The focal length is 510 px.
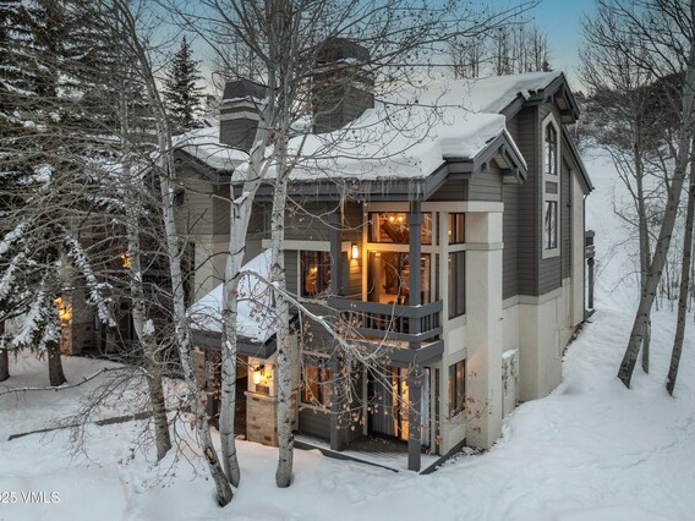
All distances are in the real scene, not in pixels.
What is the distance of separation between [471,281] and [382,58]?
19.5 ft

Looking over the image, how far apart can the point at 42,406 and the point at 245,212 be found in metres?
11.2

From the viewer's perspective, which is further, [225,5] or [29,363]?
[29,363]

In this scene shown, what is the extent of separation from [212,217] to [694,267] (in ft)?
65.0

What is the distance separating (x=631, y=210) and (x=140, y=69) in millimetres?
34064

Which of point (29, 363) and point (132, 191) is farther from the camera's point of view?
point (29, 363)

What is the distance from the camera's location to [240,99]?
15706mm

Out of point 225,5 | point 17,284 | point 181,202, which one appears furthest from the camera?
point 181,202

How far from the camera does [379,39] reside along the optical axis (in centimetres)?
709

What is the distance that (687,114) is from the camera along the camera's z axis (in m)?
12.9

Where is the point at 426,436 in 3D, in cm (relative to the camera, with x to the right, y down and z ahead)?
(170, 378, 1094)

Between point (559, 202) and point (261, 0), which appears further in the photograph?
point (559, 202)

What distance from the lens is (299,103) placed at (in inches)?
309

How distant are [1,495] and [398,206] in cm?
871

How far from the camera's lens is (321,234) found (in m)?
11.8

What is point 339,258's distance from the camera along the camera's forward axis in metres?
10.9

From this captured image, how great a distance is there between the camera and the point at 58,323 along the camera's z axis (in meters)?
14.6

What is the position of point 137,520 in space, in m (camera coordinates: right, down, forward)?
(-3.21, 3.98, 7.93)

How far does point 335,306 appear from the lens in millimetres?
10811

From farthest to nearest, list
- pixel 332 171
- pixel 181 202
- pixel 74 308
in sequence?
pixel 74 308, pixel 181 202, pixel 332 171

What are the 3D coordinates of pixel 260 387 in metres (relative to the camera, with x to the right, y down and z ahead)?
(-2.01, 2.92, 11.84)

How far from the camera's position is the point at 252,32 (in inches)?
256

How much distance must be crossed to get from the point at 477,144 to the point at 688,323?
47.0 feet
